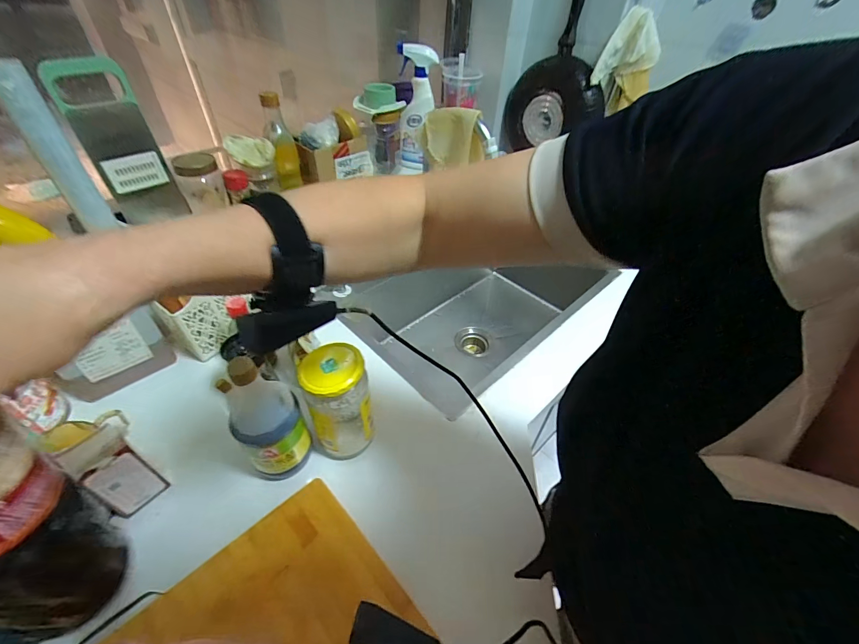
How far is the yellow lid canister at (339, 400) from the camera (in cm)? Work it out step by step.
Endpoints: (324, 345), (352, 458)
Physical size ≈ 16.7 cm
Size in the image = √((352 - 324)² + (458 - 345)²) = 116 px
Focal length ≈ 360 px
Depth = focal length × physical size / size in the image = 360 × 16.7 / 116 = 51.8 cm
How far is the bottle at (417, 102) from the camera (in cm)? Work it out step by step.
Endpoints: (417, 43), (419, 173)
Physical size ≈ 32.4 cm
Size in the image = √((419 - 417)² + (173 - 43)²) = 130 px
Depth = focal length × physical size / size in the image = 360 × 32.4 / 130 = 89.7 cm
